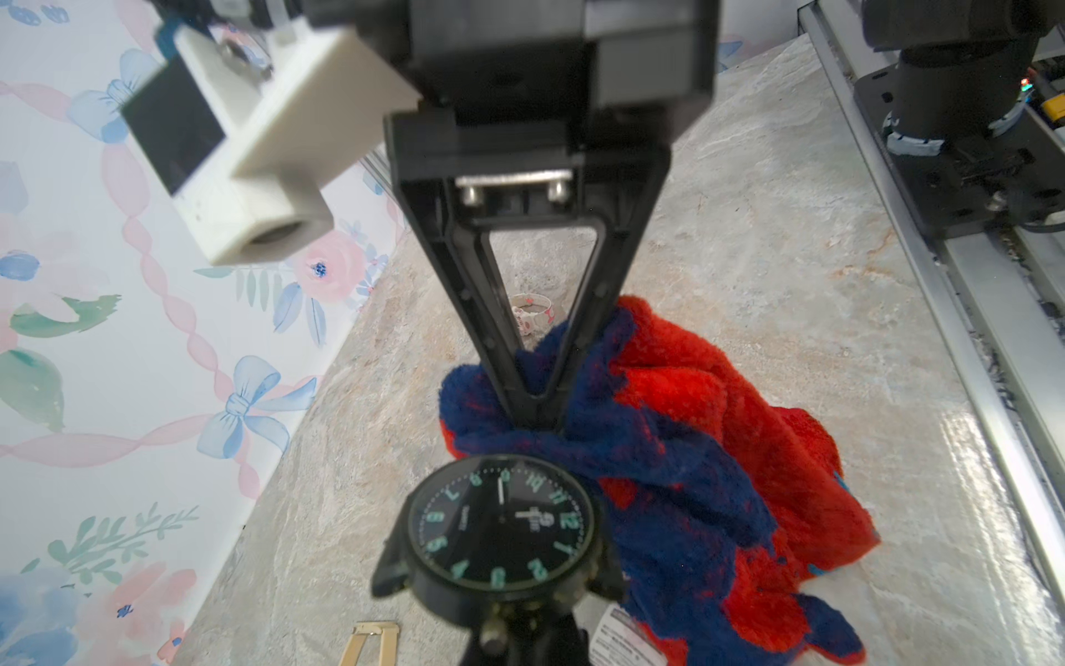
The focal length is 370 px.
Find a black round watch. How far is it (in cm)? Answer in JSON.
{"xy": [497, 549], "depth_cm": 6.5}
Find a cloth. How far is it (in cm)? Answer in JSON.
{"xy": [715, 473], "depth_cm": 11.1}
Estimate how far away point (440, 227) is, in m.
0.093
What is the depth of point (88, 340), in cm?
42.7
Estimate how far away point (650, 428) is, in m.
0.100
